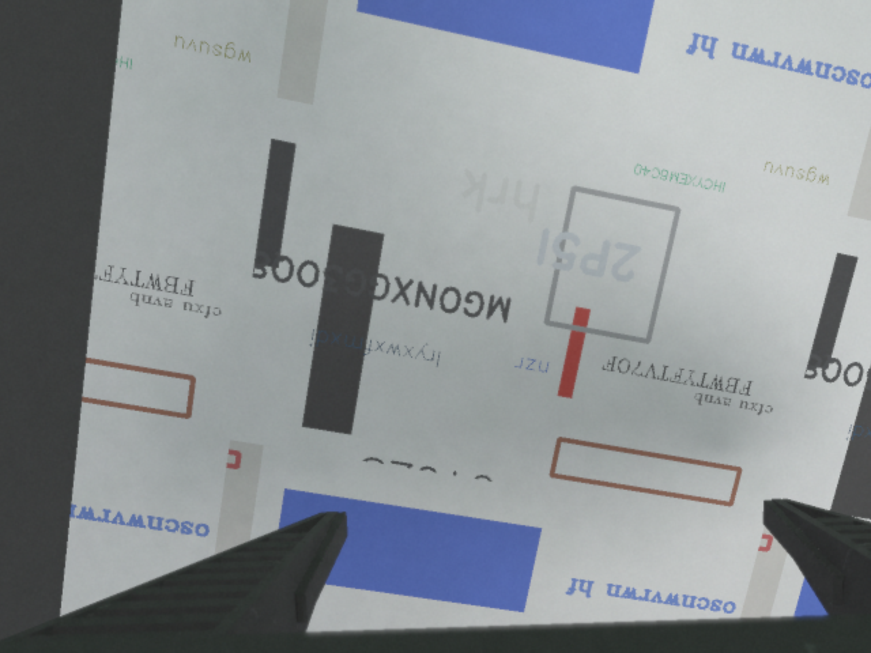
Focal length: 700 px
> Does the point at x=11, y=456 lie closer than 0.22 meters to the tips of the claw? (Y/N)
Y
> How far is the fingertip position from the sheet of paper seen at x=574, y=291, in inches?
1.8 inches
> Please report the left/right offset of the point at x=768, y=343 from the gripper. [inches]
1.9 inches right
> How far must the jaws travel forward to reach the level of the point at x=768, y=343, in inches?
0.9 inches
